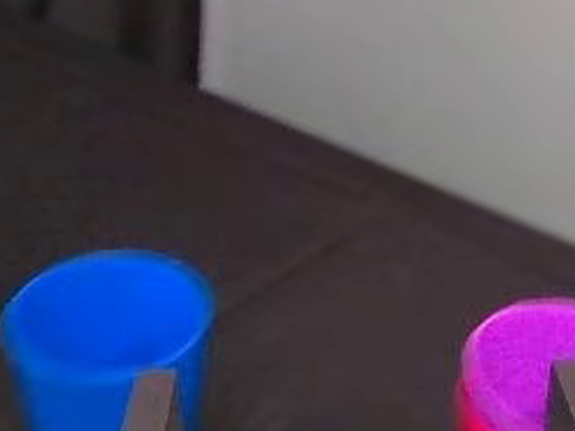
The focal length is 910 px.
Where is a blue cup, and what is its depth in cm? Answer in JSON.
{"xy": [101, 319], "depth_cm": 32.1}
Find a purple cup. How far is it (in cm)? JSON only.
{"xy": [509, 356], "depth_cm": 28.0}
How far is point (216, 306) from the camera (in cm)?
42.7
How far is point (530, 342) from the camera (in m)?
0.282
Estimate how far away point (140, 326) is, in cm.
32.3
